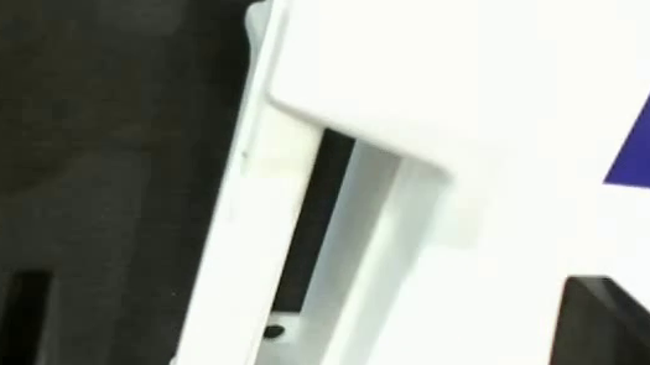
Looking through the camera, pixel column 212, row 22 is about 241 mm away.
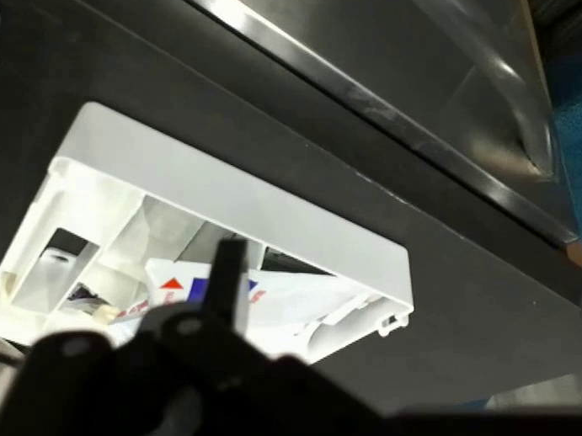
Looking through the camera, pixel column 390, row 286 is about 342 mm away.
